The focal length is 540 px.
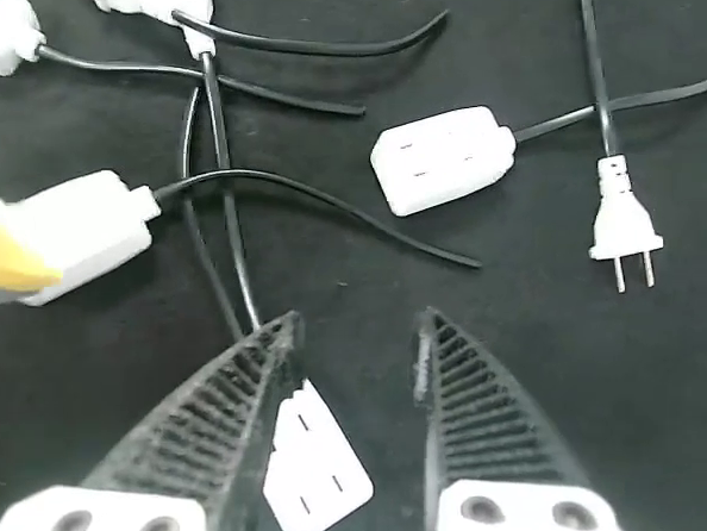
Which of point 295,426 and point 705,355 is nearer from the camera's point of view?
point 295,426

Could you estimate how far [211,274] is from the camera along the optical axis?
0.20 metres

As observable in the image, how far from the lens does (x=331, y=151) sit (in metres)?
0.22

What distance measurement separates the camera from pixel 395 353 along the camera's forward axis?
20.1 centimetres

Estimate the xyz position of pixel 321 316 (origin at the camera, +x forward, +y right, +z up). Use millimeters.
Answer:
(201, -12, -19)

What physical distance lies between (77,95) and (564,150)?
19.8 centimetres

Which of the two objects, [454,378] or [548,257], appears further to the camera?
[548,257]

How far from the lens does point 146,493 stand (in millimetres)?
81

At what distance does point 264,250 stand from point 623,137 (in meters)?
0.16

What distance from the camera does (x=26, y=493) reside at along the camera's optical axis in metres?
0.18

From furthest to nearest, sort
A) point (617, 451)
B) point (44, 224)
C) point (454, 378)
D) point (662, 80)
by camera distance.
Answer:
1. point (662, 80)
2. point (617, 451)
3. point (44, 224)
4. point (454, 378)

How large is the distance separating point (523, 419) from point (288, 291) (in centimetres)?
11.9

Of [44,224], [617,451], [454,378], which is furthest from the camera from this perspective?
[617,451]

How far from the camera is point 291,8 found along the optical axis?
0.23 meters

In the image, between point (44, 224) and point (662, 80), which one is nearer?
point (44, 224)

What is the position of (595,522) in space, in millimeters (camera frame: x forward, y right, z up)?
(76, 34, -36)

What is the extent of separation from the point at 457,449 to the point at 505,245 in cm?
13.8

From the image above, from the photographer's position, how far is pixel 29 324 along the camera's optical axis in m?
0.19

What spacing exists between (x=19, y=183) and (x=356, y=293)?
0.13 meters

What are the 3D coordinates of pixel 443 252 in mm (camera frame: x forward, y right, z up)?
(211, 35, 5)

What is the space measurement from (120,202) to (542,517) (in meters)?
0.16

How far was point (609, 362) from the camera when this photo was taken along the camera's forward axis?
0.21 m

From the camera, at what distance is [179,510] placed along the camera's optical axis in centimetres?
7.4
